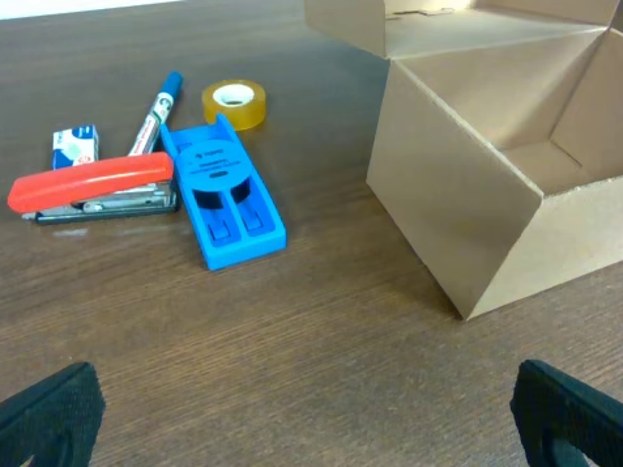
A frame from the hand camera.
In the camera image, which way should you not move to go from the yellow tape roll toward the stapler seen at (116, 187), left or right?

Right.

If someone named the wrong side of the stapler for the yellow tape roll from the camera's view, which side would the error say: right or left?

Left.

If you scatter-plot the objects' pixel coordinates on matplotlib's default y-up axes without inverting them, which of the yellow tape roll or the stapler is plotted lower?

The yellow tape roll.

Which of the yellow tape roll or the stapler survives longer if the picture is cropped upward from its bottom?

The yellow tape roll.

